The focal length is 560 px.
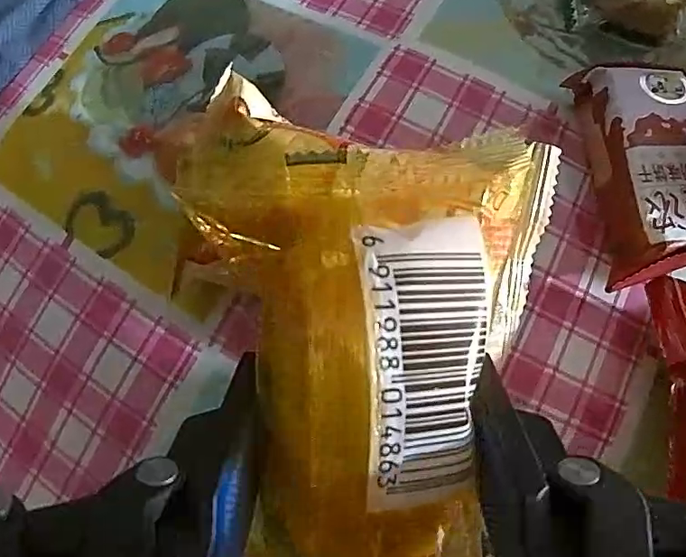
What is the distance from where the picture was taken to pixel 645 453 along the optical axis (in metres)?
0.15

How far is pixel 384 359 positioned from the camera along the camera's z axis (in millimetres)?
89

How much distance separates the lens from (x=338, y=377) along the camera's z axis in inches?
3.50

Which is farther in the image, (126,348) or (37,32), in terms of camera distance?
(37,32)

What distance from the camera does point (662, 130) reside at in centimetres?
15.1

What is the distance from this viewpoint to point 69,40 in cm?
19.6

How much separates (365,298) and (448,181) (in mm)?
31

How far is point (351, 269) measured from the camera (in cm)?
9.3

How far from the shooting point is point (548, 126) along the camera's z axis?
0.588ft

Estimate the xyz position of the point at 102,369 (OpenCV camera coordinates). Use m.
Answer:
(-0.075, 0.030, 0.161)

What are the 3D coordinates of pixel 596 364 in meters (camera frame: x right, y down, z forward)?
(0.078, 0.028, 0.157)

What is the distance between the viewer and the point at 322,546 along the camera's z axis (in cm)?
9.1

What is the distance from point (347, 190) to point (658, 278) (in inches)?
4.25

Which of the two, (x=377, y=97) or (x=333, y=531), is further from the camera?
(x=377, y=97)

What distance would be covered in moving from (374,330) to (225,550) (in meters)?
0.04

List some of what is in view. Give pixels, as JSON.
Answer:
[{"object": "yellow see-through snack packet", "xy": [346, 257]}]

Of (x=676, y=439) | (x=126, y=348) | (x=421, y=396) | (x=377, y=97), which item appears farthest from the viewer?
(x=377, y=97)

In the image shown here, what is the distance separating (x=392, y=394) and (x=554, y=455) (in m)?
0.03
